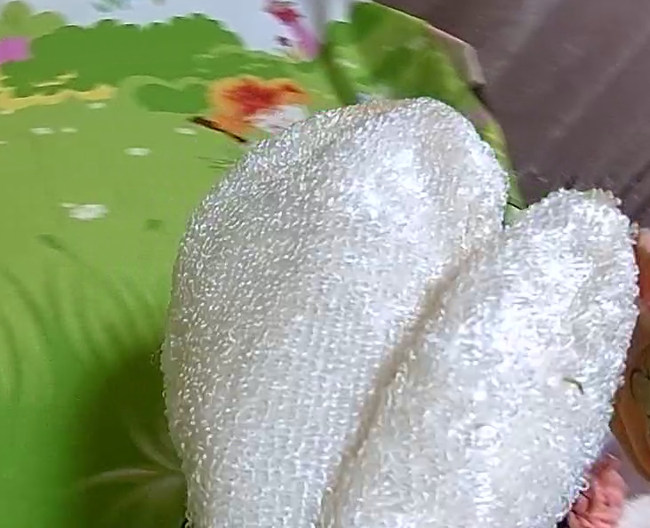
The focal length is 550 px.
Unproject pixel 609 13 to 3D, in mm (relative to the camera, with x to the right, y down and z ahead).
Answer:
(444, -422, 732)

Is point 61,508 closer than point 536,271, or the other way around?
point 536,271

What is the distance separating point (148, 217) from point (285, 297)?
10.81 inches

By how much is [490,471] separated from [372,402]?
23 millimetres

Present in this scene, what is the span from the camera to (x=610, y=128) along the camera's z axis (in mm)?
993

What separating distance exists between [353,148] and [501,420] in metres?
0.071

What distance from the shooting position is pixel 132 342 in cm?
29.2

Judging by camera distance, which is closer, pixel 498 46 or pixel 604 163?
pixel 498 46

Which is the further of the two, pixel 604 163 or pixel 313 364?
pixel 604 163

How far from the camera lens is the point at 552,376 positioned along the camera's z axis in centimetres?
9.2

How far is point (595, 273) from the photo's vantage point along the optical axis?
10.4 centimetres

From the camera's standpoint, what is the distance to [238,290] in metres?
0.117

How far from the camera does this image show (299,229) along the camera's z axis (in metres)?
0.119

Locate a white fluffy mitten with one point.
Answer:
(383, 376)

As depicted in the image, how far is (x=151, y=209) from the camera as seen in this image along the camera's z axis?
364 millimetres

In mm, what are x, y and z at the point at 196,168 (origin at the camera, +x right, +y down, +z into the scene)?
(-98, -75, 409)

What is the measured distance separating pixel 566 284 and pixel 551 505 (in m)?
0.043

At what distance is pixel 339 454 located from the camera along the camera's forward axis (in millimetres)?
87
